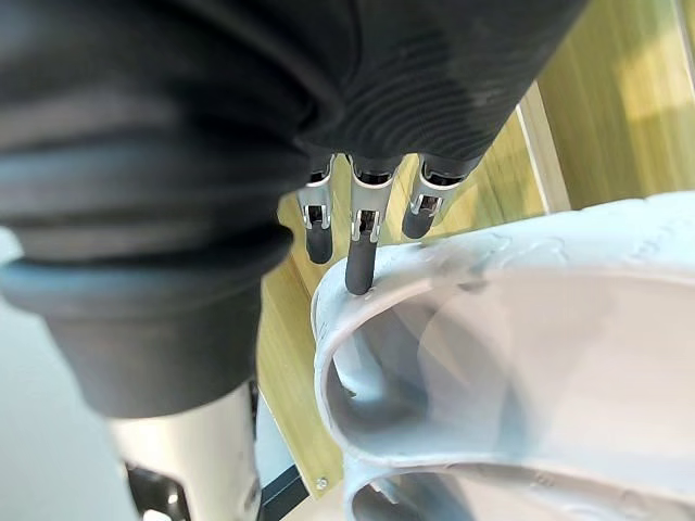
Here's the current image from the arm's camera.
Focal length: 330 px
Of the two, the surface at <478, 256> and the surface at <405, 131>, which is closest to the camera? The surface at <405, 131>
I'd like the distance from the camera to the surface at <648, 26>. Roughly is fine. Roughly 0.17 m
Is the surface at <457, 335> further away from the camera than the surface at <680, 305>? Answer yes or no. Yes
How do the surface at <430, 215> and the surface at <450, 155> compare, which is closer to the camera? The surface at <450, 155>
